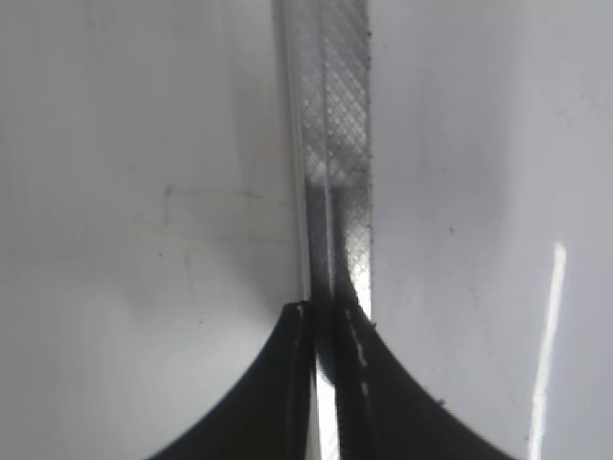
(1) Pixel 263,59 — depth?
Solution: 10.5cm.
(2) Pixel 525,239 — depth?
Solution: 12.7cm.
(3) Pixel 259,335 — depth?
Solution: 12.5cm.
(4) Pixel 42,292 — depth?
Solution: 11.5cm.
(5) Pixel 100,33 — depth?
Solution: 10.0cm.
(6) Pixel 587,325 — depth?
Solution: 13.8cm.
